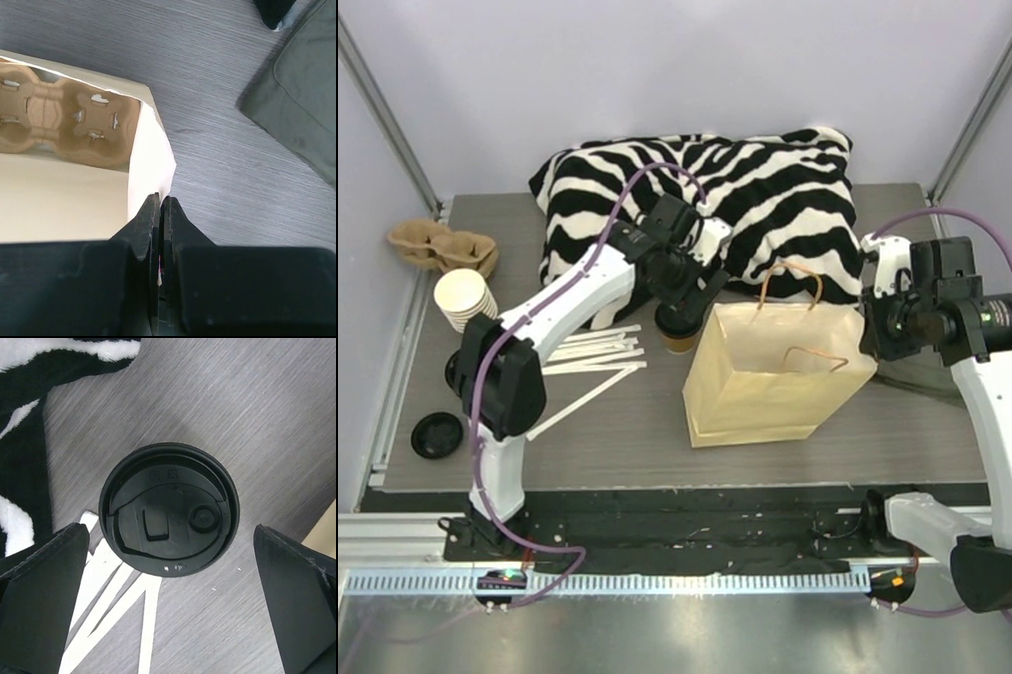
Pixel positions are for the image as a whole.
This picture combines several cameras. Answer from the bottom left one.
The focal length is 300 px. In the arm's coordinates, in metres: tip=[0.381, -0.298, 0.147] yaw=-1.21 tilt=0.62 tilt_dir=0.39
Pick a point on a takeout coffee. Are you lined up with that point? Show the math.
Takeout coffee: at (168, 509)
Where the gripper would land if lowered straight down: (171, 514)
Gap right in the image ≈ -0.002 m
Gap up in the image ≈ 0.004 m
Image right, in the arm's axes = (cos(yaw), sin(yaw)) = (cos(-1.21), sin(-1.21)) = (0.353, -0.936)
Image up, in the arm's axes = (-sin(yaw), cos(yaw)) = (0.936, 0.353)
Move = gap right * image right + gap up * image up = -0.002 * (0.353, -0.936) + 0.004 * (0.936, 0.353) = (0.003, 0.003) m
Target = tip + move = (0.381, -0.298) + (0.003, 0.003) = (0.384, -0.295) m
Length of the move = sqrt(0.003^2 + 0.003^2) = 0.004 m
Lined up (within 0.02 m)? 0.004 < 0.02, so yes
